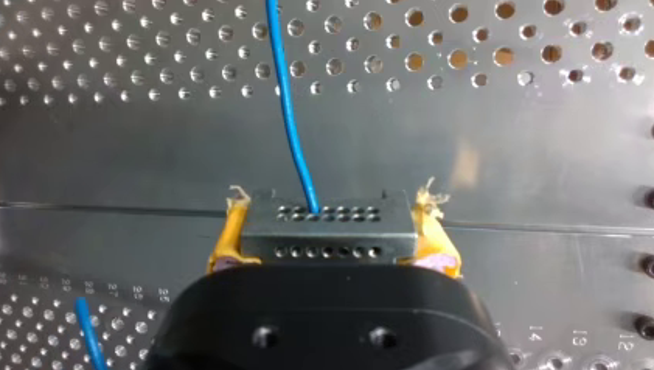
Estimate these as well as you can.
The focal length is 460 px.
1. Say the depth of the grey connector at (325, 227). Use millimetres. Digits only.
113
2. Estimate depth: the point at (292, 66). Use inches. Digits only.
9.6
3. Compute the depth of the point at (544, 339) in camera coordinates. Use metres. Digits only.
0.232
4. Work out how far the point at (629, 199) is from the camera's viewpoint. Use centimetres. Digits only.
20.9
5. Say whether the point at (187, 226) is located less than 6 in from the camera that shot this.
No
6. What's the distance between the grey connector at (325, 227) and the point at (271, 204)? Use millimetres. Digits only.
19
